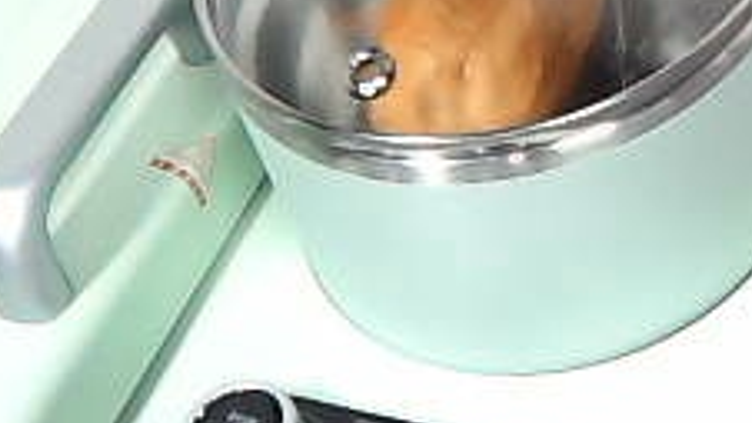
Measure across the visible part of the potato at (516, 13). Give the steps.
Physical size ≈ 6.0 cm
Endpoints: (384, 13), (600, 13)
Size in the image = 600 - 384 = 216 px
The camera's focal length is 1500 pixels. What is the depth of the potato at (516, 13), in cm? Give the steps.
Depth = focal length × physical size / size in the image = 1500 × 6.0 / 216 = 41.7 cm
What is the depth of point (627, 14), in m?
0.425
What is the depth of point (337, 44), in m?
0.412
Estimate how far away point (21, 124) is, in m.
0.421
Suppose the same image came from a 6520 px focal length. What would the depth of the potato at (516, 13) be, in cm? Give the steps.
Depth = focal length × physical size / size in the image = 6520 × 6.0 / 216 = 181.1 cm
